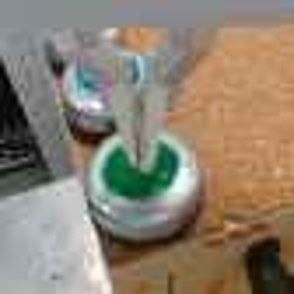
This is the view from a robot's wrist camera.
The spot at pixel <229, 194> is 0.0 inches above the table.
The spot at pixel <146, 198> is 1.5 inches above the table.
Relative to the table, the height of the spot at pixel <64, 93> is 1.5 inches.
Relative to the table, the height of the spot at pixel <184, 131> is 0.0 inches.
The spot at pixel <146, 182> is 1.6 inches above the table.
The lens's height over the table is 8.1 inches.
